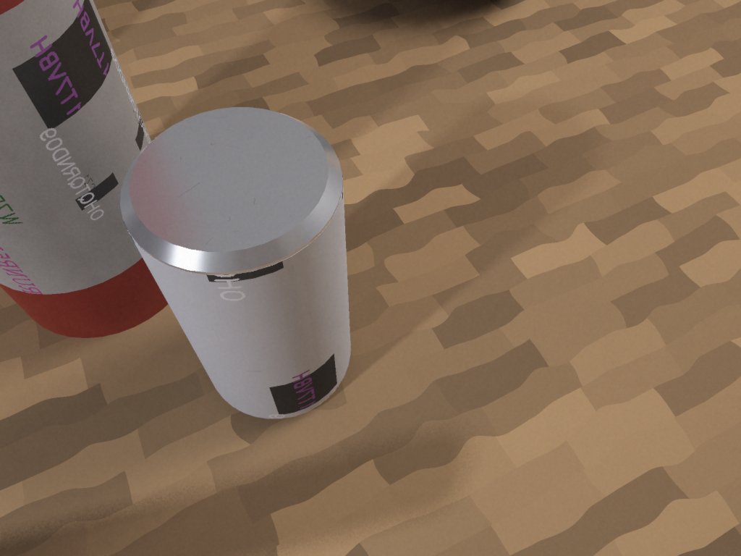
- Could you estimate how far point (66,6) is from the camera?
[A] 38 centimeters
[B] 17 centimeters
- B
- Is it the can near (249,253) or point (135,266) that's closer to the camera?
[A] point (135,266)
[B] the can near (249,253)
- B
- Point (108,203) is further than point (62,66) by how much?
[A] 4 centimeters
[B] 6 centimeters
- A
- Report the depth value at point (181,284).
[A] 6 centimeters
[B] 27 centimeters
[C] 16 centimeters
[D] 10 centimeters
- C
